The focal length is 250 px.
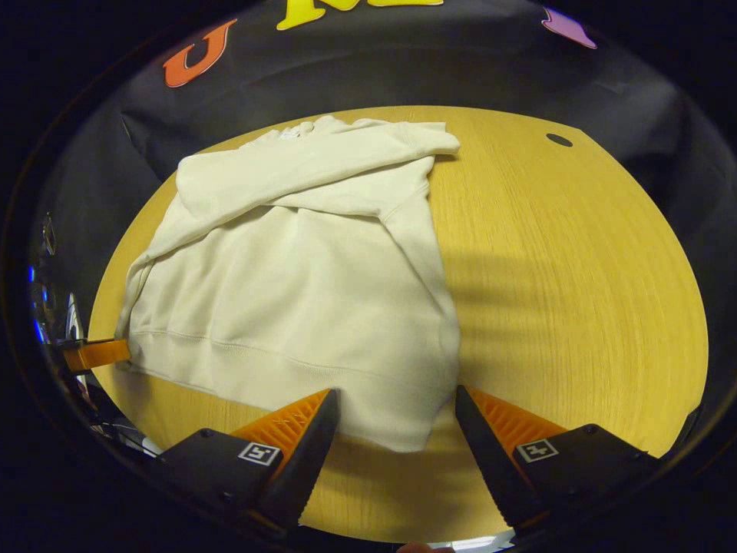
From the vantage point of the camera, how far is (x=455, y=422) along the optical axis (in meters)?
0.12

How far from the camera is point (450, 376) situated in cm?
14.1

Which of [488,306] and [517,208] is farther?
[517,208]

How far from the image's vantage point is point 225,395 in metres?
0.15

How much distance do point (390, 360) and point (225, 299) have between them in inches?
6.13

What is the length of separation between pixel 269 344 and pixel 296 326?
0.03 metres

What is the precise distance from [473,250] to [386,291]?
8.6cm

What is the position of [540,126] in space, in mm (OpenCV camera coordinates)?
(354, -380, 333)

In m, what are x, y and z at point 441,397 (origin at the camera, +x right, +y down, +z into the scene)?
(0.045, 0.088, 0.135)

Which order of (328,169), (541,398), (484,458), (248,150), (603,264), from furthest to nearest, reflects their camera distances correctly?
(248,150), (328,169), (603,264), (541,398), (484,458)

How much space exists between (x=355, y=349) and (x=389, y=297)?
1.92 inches

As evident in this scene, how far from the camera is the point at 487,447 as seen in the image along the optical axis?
0.242ft

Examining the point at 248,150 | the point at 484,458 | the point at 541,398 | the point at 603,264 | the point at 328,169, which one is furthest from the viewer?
the point at 248,150

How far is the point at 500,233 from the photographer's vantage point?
0.20 metres

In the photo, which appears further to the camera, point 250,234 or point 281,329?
point 250,234

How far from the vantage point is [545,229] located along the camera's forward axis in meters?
0.19

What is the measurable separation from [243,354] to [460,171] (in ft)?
1.02

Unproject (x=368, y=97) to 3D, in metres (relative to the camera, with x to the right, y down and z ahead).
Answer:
(-0.019, -0.480, 0.434)

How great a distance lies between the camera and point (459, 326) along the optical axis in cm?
16.1

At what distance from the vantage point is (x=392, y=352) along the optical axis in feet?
0.50

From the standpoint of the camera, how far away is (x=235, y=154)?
361mm

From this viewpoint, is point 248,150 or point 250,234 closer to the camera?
point 250,234

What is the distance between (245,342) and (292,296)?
0.192ft
